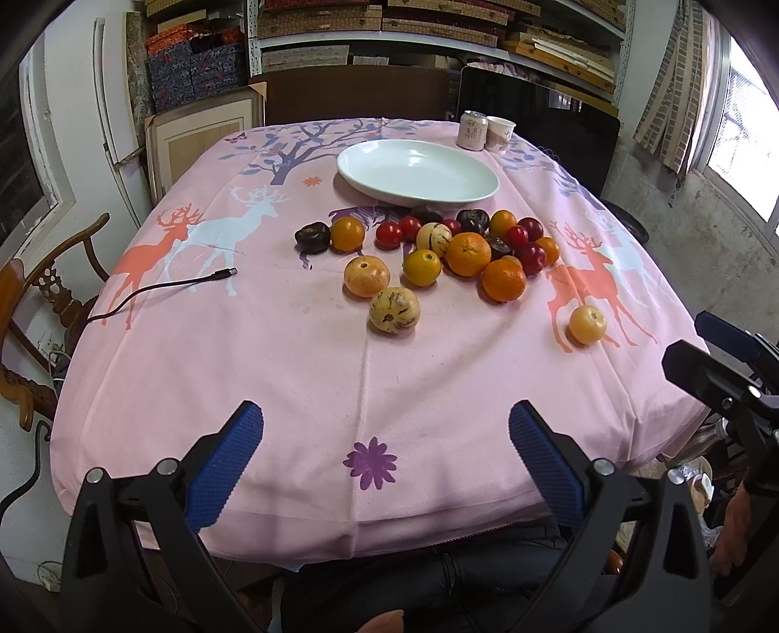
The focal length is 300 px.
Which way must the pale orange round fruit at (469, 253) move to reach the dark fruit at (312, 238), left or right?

left

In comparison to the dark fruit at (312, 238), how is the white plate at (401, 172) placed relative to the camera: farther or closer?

farther

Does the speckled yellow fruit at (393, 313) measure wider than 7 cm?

no

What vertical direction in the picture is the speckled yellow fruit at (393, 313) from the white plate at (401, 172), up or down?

down

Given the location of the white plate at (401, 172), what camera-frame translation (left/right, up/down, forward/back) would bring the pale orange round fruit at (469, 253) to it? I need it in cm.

left 5.6, up 18.2 and forward 17.2

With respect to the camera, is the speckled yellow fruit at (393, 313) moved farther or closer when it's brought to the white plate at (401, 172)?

farther

